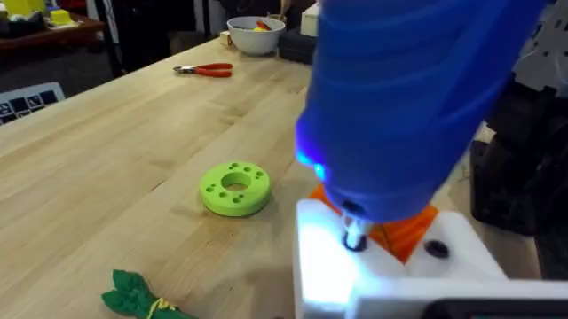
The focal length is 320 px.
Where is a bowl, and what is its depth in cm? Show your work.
Location: (257, 43)
Endpoints: (231, 35), (279, 35)
Apparent size = 279 - 231 = 48 px
Real size ≈ 12.2 cm
Distance = focal length × real size / apparent size = 320 × 12.2 / 48 = 81.3 cm
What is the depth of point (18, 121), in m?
0.535
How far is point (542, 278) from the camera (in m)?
0.339
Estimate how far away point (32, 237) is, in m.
0.349
